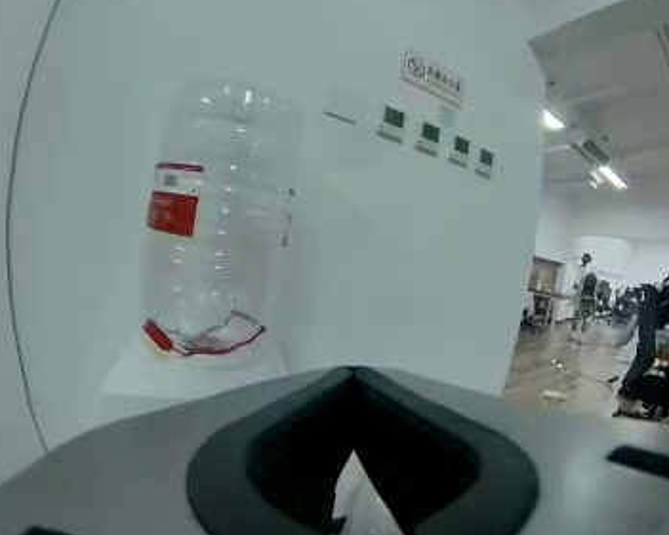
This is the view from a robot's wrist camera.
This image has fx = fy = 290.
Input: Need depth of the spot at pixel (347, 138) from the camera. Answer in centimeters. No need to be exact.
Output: 68
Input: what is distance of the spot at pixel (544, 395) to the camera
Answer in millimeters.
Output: 2116
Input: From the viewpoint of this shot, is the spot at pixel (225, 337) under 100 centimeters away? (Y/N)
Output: Y
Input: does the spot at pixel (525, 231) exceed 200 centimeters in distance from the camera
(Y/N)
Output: N
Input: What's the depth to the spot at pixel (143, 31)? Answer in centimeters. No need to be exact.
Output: 46
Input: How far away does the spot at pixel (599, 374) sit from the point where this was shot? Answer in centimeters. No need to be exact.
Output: 257
